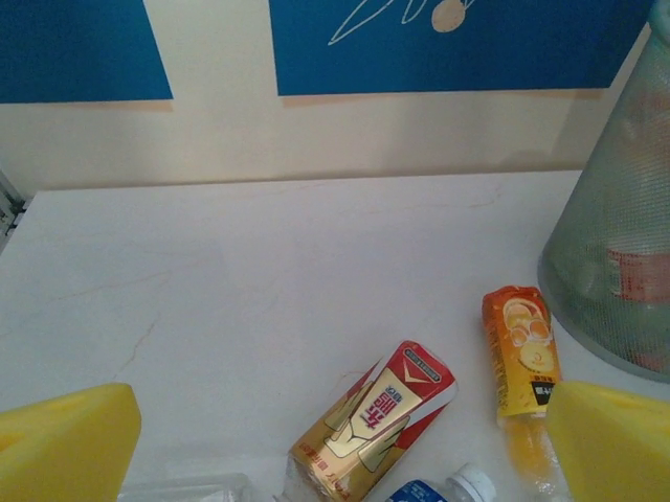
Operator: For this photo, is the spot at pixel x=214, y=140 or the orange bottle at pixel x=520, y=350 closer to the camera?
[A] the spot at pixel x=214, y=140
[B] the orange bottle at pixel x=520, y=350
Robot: [B] the orange bottle at pixel x=520, y=350
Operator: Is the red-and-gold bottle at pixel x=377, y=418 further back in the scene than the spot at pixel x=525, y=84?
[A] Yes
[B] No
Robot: [B] No
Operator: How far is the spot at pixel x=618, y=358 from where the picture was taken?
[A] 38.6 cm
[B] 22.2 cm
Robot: [A] 38.6 cm
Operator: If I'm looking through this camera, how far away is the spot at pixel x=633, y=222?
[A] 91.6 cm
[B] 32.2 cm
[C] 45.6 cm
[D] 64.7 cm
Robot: [B] 32.2 cm
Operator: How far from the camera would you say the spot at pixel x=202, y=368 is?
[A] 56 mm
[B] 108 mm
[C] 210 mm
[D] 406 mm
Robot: [D] 406 mm
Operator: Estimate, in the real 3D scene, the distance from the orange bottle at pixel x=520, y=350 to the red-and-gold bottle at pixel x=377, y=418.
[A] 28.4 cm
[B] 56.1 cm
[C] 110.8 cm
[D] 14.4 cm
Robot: [D] 14.4 cm
